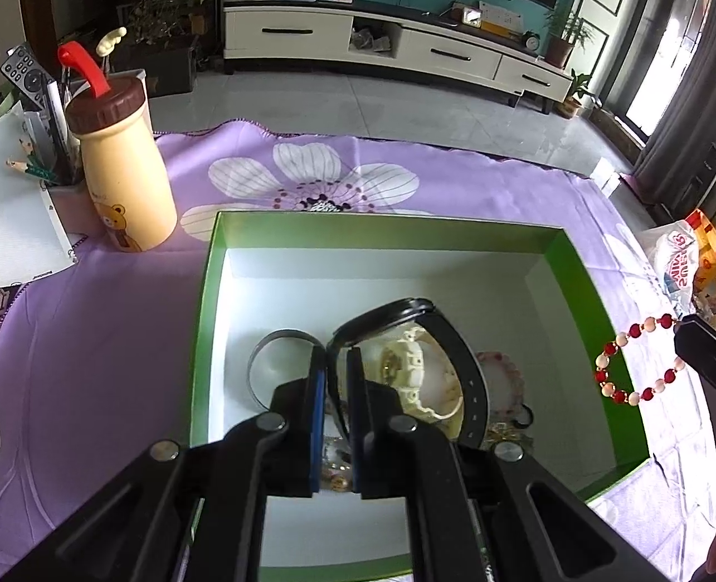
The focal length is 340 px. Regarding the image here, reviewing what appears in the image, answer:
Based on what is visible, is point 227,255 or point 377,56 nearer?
point 227,255

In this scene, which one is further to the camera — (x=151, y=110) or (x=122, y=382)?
(x=151, y=110)

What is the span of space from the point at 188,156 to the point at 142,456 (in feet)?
1.139

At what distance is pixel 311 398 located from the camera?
92 mm

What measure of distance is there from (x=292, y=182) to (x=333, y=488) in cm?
27.9

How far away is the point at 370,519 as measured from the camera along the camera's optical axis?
0.584 ft

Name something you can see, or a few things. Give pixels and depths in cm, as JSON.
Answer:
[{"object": "green box", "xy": [593, 306], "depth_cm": 22.3}, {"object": "black watch strap", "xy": [392, 314], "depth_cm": 11.5}]

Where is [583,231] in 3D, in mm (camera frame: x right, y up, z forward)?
(307, 74, 387)

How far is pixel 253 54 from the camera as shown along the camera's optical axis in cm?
129.1

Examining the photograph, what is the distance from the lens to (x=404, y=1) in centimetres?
137.8

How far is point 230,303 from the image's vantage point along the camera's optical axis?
9.51 inches

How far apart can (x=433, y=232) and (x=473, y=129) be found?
58.38 inches

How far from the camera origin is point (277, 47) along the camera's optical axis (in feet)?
4.213

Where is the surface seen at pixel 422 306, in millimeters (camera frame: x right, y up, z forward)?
(22, -5, 118)

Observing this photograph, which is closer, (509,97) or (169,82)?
(169,82)

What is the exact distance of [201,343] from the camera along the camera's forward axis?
0.513ft

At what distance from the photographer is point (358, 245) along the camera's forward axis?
0.786ft

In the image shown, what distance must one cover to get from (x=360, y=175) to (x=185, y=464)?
1.097ft
